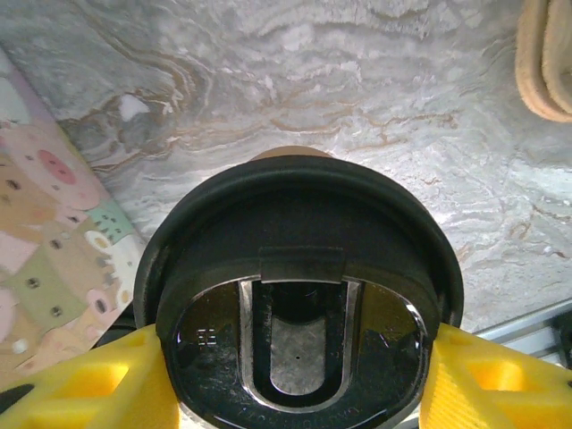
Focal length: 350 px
Q1. I'd like the distance from the camera to the surface at <436, 286>.
Options: 195 millimetres | 92 millimetres
A1. 92 millimetres

Q2. The surface at <239, 340> and the surface at <310, 54>: which is further from the camera?
Options: the surface at <239, 340> | the surface at <310, 54>
A2. the surface at <310, 54>

Q3. Next, the distance between the surface at <206, 19> and the surface at <436, 286>.
Options: 60 millimetres | 121 millimetres | 488 millimetres | 242 millimetres
A3. 242 millimetres

